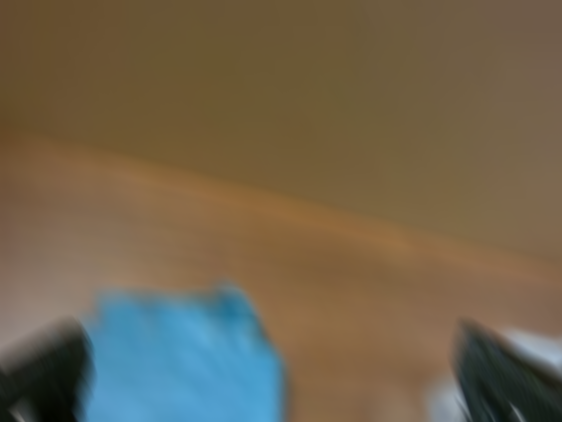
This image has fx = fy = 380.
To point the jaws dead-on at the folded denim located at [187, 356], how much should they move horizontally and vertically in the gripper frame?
7.4 cm left, then 17.6 cm down
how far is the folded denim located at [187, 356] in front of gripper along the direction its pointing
16.0 cm
